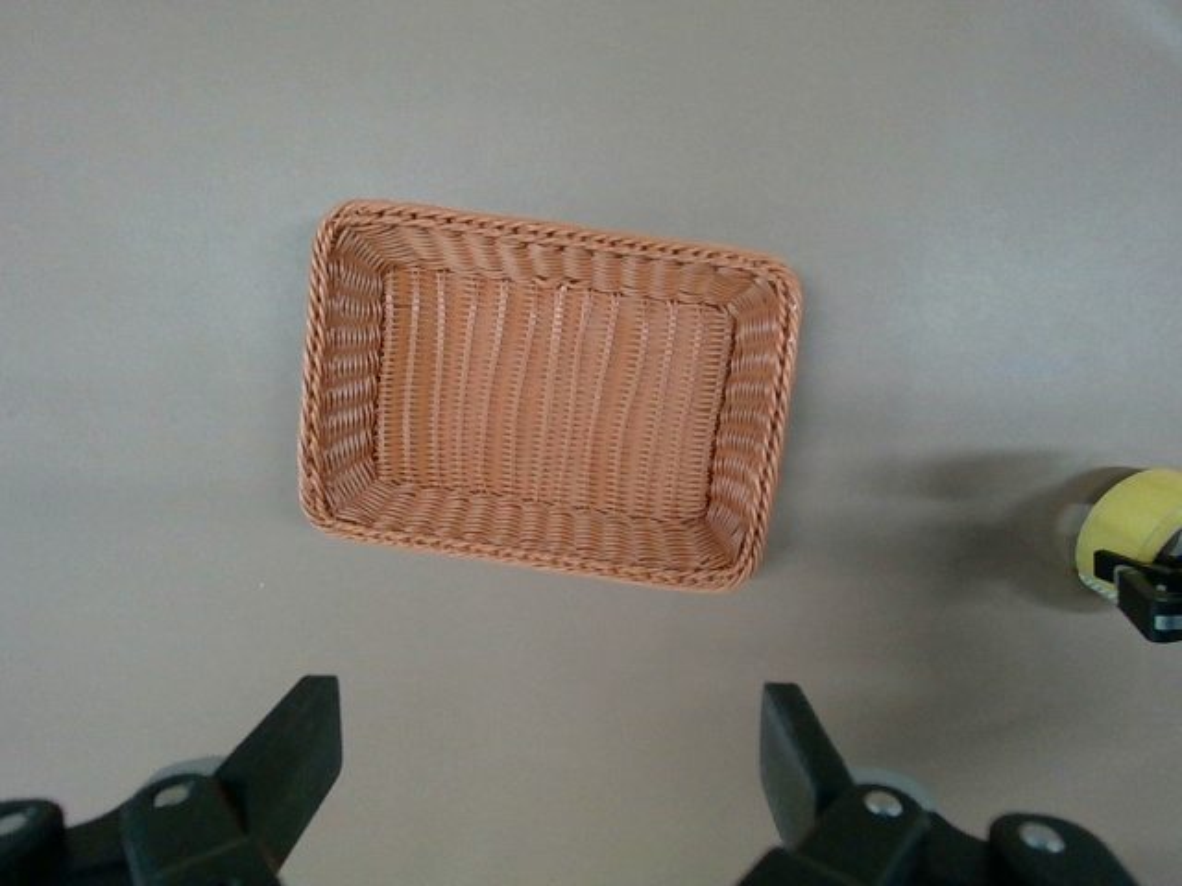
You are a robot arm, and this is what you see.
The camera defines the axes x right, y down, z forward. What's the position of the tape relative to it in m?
0.382, 0.050, 0.503

